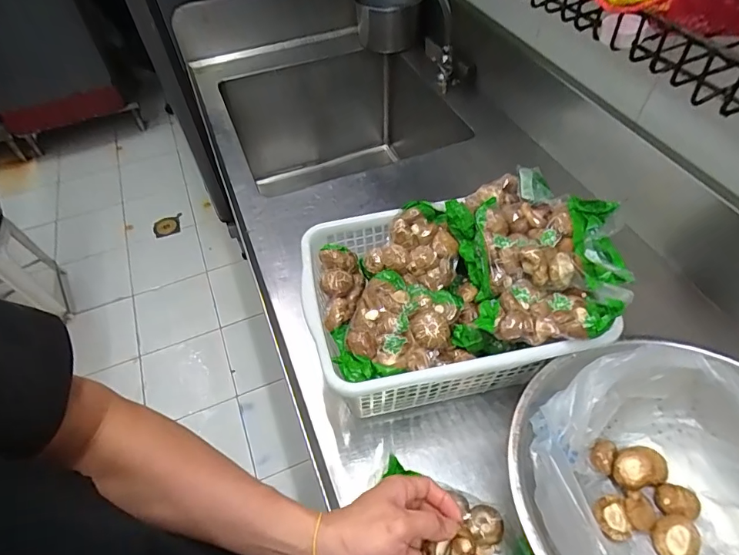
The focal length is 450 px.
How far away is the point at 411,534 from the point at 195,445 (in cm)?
20.8

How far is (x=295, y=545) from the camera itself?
1.270 ft

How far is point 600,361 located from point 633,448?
0.521 feet

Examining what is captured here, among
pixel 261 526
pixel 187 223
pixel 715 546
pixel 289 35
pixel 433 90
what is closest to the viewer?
pixel 261 526

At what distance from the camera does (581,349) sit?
0.534m

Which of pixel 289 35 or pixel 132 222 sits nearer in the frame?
pixel 289 35

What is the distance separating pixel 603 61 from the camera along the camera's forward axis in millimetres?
846

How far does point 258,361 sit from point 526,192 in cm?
125.7

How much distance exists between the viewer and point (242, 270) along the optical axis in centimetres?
195.1

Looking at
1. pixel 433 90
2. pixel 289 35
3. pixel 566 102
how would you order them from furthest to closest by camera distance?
pixel 433 90, pixel 289 35, pixel 566 102

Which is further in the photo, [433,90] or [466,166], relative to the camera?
[433,90]

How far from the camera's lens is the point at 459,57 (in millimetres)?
1130

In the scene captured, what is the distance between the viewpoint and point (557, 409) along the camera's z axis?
1.575 feet

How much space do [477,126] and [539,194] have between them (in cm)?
60.3

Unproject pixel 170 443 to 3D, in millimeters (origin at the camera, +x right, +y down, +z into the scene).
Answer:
(-173, 144, 392)

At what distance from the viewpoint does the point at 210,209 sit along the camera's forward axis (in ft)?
7.099

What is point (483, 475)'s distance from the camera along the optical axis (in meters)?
0.579

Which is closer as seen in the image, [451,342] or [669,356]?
[669,356]

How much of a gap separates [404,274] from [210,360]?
1.241 meters

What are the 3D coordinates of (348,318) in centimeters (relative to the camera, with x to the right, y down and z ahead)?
(-2.9, 5.6, 61.6)

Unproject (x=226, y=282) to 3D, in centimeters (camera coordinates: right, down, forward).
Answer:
(-62.0, 2.2, 196.1)

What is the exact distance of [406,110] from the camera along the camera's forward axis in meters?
1.491

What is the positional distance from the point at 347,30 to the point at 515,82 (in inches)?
23.85
